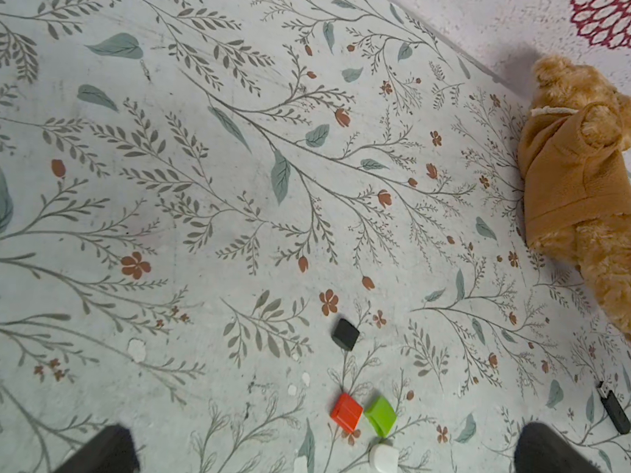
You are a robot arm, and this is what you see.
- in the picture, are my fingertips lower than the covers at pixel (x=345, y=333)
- yes
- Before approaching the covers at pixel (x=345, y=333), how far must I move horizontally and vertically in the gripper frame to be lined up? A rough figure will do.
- right by 1 cm and down by 11 cm
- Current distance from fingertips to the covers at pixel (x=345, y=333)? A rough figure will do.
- 19 cm
